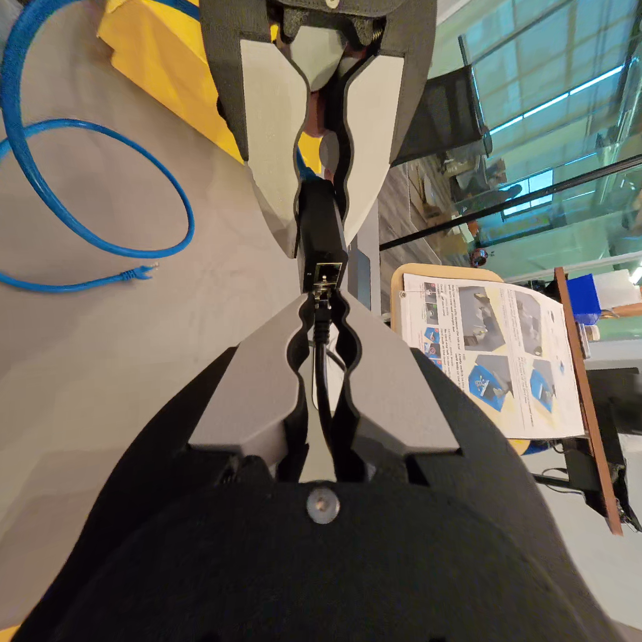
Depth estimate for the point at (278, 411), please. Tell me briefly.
Close to 7 centimetres.
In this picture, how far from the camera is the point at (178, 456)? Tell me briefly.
It's 6 centimetres away.
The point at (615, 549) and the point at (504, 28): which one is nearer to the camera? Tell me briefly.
The point at (615, 549) is nearer the lens.
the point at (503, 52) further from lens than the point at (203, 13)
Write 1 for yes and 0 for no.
1
